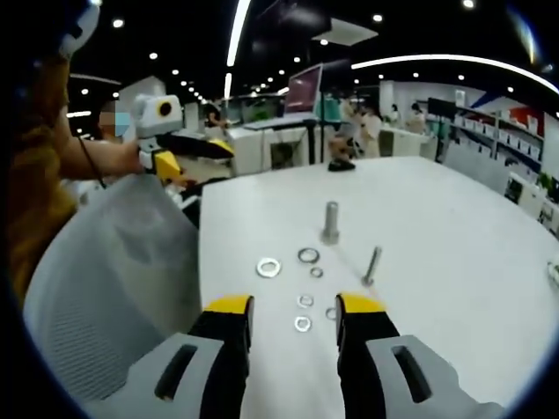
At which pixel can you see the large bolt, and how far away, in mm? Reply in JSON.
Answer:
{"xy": [330, 224], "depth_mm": 276}

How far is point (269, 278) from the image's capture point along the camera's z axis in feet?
0.778

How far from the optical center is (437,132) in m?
2.686

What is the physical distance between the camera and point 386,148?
305.9cm

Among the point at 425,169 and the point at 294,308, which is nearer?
the point at 294,308

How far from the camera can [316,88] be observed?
0.626 metres

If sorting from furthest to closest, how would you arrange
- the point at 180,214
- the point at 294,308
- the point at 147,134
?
1. the point at 180,214
2. the point at 147,134
3. the point at 294,308

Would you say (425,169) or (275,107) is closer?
(425,169)

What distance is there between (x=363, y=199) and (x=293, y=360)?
0.380m

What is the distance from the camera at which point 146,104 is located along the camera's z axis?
192mm

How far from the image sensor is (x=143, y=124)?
0.203 meters

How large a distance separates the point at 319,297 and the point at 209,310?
0.513 feet

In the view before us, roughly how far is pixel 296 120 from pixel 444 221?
1.982 feet

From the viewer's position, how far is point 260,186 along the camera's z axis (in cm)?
53.1

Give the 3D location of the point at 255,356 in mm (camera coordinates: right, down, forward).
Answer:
(-25, 145, 142)

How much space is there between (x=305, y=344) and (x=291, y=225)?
0.221 meters

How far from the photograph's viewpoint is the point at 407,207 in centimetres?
36.9

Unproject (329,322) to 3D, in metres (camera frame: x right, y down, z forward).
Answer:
(0.054, 0.123, 0.171)
